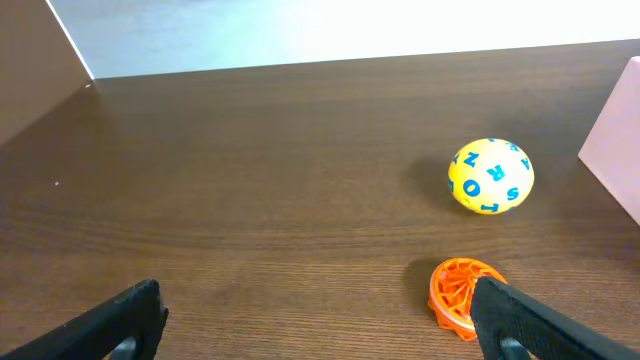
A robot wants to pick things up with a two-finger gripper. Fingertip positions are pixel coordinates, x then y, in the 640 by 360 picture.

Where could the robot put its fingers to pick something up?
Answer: [[415, 280], [481, 311]]

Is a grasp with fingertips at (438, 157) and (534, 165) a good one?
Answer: No

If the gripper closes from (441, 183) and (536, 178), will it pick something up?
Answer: Yes

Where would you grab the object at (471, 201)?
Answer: [[433, 175], [545, 184]]

